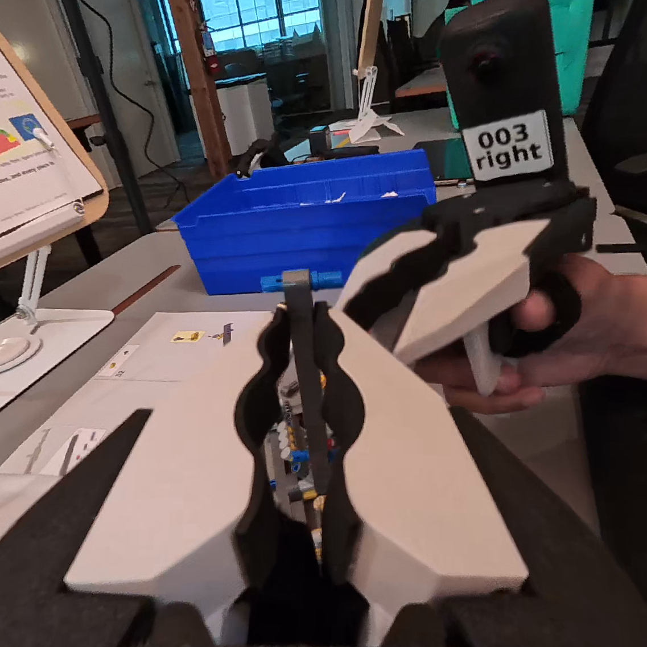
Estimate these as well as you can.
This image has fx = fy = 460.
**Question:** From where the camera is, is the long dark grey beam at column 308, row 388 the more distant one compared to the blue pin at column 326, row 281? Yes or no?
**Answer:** no

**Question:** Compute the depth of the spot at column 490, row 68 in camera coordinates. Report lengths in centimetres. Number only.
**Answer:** 22.4

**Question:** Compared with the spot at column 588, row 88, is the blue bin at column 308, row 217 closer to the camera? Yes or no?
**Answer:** yes

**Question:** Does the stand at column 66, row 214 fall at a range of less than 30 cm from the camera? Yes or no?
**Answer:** no

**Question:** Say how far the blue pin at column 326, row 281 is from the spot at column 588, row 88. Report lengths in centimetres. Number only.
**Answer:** 542.6

